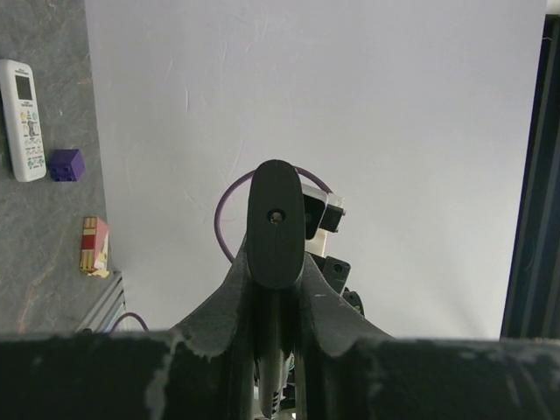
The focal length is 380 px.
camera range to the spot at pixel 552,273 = 2229 mm.
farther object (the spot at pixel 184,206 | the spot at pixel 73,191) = The spot at pixel 184,206.
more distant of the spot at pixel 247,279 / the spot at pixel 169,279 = The spot at pixel 169,279.
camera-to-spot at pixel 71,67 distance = 598 mm.
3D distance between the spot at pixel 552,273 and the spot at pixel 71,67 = 2618 mm.
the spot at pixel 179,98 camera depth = 748 mm.
